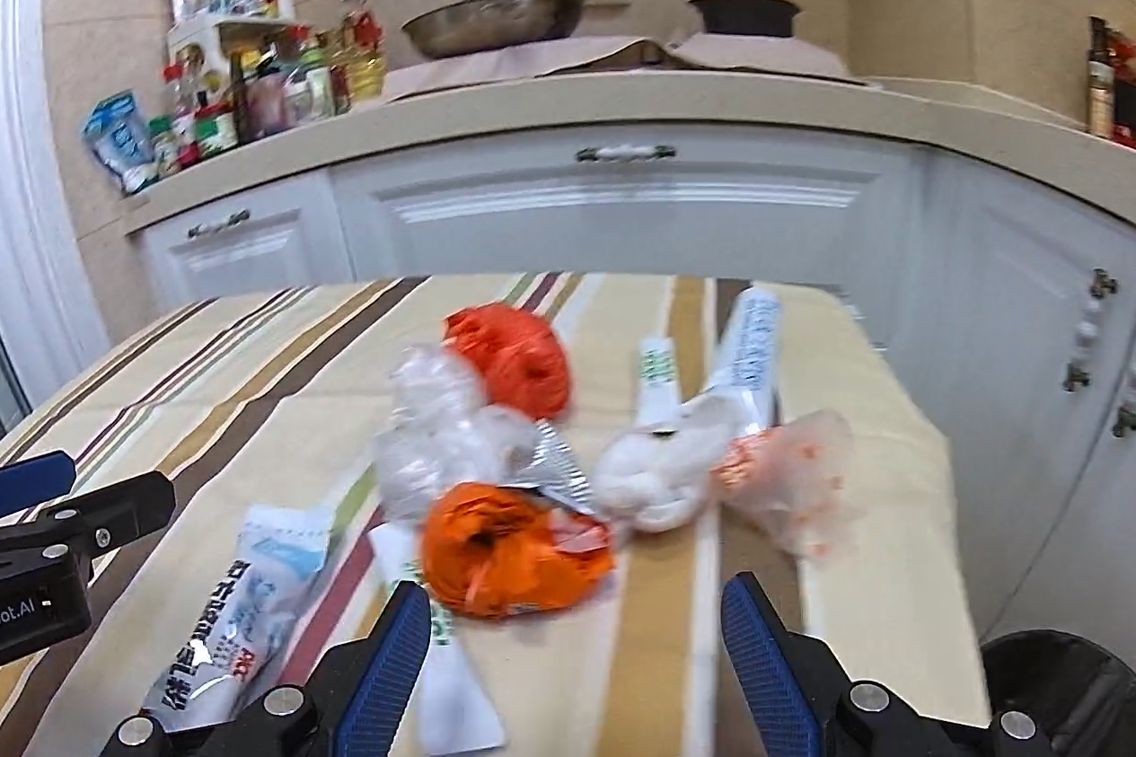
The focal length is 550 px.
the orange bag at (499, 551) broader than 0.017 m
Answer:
Yes
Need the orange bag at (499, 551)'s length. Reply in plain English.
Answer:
Roughly 0.059 m.
